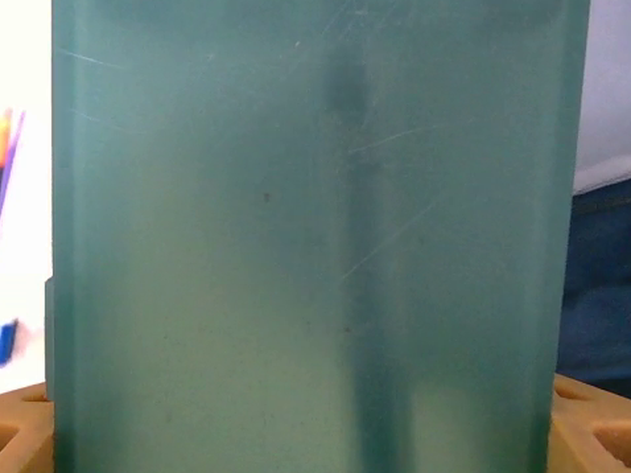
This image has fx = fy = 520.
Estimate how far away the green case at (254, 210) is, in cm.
6.6
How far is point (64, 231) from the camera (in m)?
0.066
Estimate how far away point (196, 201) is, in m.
0.066
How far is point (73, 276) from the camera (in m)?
0.067
